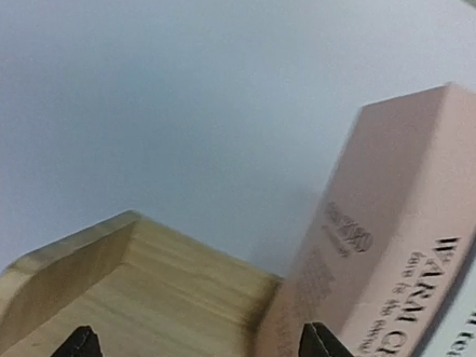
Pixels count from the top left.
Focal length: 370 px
Q: What left-right shift would put the TCP in line with the bare top board seen at (147,307)? Use a full sentence.
A: The arm's lateral step to align the jaws with the bare top board seen at (147,307) is 4.3 centimetres to the left.
Q: So how far away from us is the bare top board seen at (147,307) in this picture? Use a full sentence.
A: The picture puts the bare top board seen at (147,307) at a depth of 28.0 centimetres.
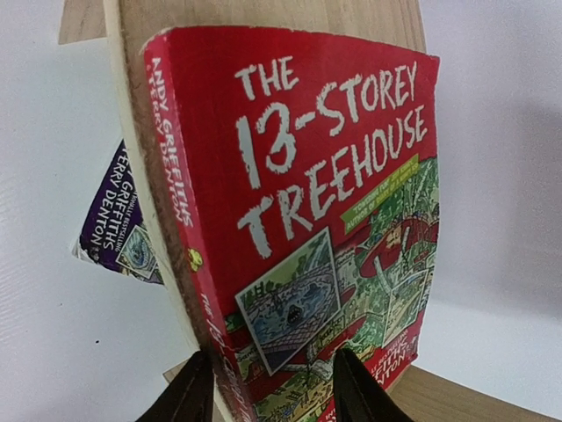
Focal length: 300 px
Q: What left-right shift would put the TCP in line with the red book seen at (298,202)? Use a full sentence.
A: The arm's lateral step to align the jaws with the red book seen at (298,202) is 0.7 centimetres to the right.
Q: So how far away from us is the red book seen at (298,202) in this picture? Use a full sentence.
A: The picture puts the red book seen at (298,202) at a depth of 8.3 centimetres.
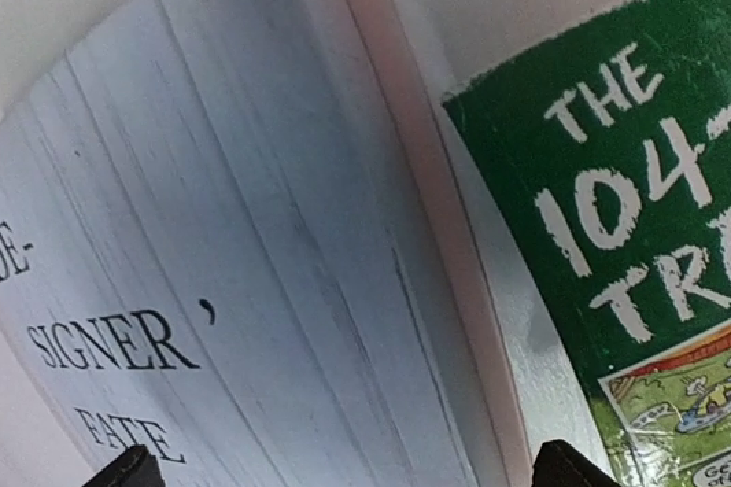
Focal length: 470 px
Q: What left-right shift would put the TCP in line with the green book seen at (664,292)? Use a full sentence.
A: The arm's lateral step to align the jaws with the green book seen at (664,292) is 5.6 centimetres to the right.
Q: So how far away from us is the white book seen at (196,318) in this picture? Use a full sentence.
A: The picture puts the white book seen at (196,318) at a depth of 8.5 centimetres.
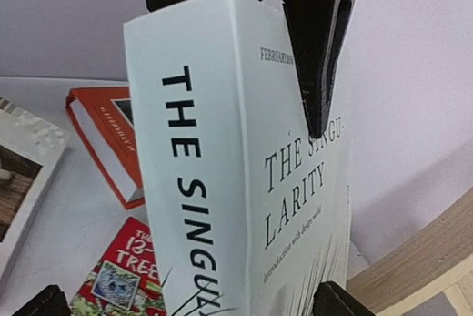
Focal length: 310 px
Q: What left-right shift would put the TCP in line with the book seen at (216,200)? Use a full sentence.
A: The arm's lateral step to align the jaws with the book seen at (216,200) is 0.7 centimetres to the right.
Q: So how far away from us is the book seen at (216,200) in this picture? Use a full sentence.
A: The picture puts the book seen at (216,200) at a depth of 8.5 centimetres.
